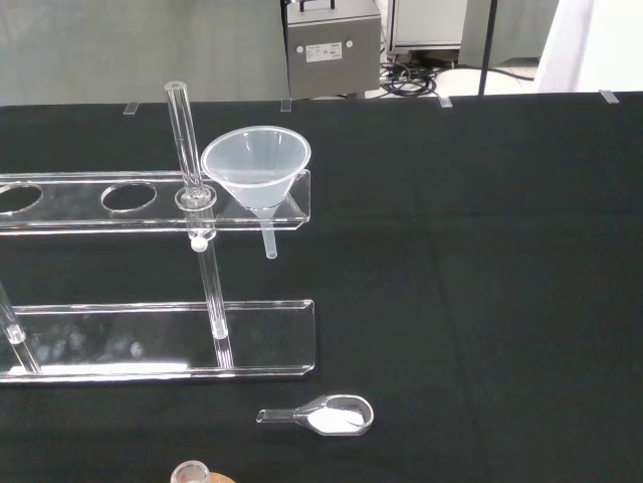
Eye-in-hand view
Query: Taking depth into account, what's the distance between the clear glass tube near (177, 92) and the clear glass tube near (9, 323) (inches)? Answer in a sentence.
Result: The distance separating the clear glass tube near (177, 92) and the clear glass tube near (9, 323) is roughly 12.0in.
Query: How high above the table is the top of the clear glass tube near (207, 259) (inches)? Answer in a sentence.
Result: Measured up from the table, the highest point of the clear glass tube near (207, 259) is at 4.9in.
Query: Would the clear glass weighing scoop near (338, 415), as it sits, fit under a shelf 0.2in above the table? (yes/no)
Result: no
